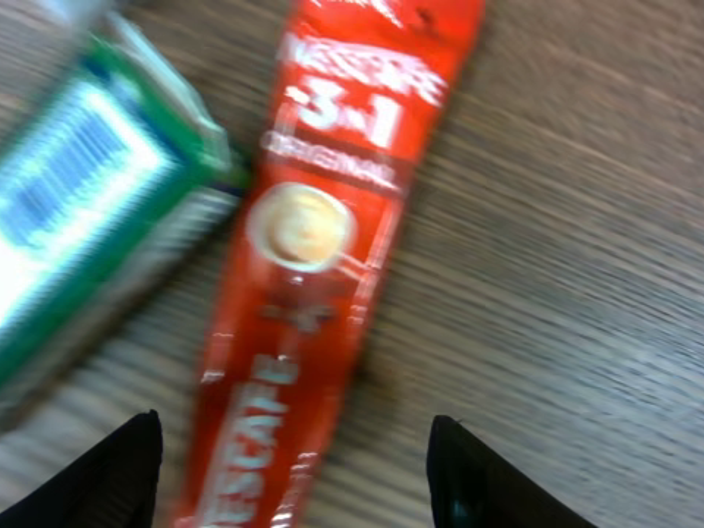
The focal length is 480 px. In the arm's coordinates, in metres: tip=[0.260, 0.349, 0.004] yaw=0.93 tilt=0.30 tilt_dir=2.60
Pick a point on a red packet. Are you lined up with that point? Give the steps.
Red packet: at (374, 52)
Where the gripper would land: (292, 435)
Error right in the image ≈ 0.015 m
Error up in the image ≈ 0.074 m
Image right, in the arm's axes = (cos(yaw), sin(yaw)) = (cos(0.93), sin(0.93)) = (0.598, 0.802)
Image up, in the arm's axes = (-sin(yaw), cos(yaw)) = (-0.802, 0.598)
Move = error right × image right + error up × image up = 0.015 × (0.598, 0.802) + 0.074 × (-0.802, 0.598) = (-0.050, 0.056) m
Goal = tip + move = (0.260, 0.349) + (-0.050, 0.056) = (0.210, 0.405) m
Length of the move = √((-0.050)² + 0.056²) = 0.075 m
Lined up (within 0.02 m)? 0.075 ≥ 0.02, so no
